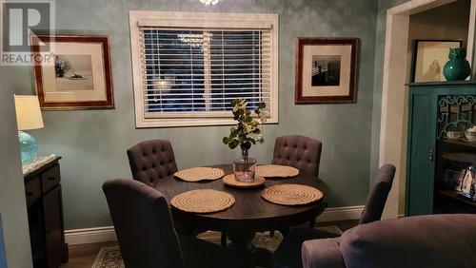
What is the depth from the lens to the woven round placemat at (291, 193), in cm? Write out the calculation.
Edges: (260, 194), (323, 194)
Actual size across the line of sight ≈ 38.9 cm
Size in the image = 323 - 260 = 63 px
Focal length ≈ 320 px
Depth = focal length * actual size / size in the image = 320 * 38.9 / 63 = 197.6 cm
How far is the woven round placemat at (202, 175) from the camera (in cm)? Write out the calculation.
Edges: (174, 176), (224, 171)
Actual size across the line of sight ≈ 39.1 cm
Size in the image = sqrt((224 - 174)^2 + (176 - 171)^2) = 50 px
Depth = focal length * actual size / size in the image = 320 * 39.1 / 50 = 250.2 cm
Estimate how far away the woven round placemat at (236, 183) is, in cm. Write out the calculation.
Edges: (222, 179), (264, 182)
Actual size across the line of sight ≈ 29.4 cm
Size in the image = sqrt((264 - 222)^2 + (182 - 179)^2) = 42 px
Depth = focal length * actual size / size in the image = 320 * 29.4 / 42 = 224.0 cm
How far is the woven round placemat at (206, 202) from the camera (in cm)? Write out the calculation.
Edges: (169, 201), (235, 201)
Actual size across the line of sight ≈ 38.7 cm
Size in the image = 235 - 169 = 66 px
Depth = focal length * actual size / size in the image = 320 * 38.7 / 66 = 187.6 cm
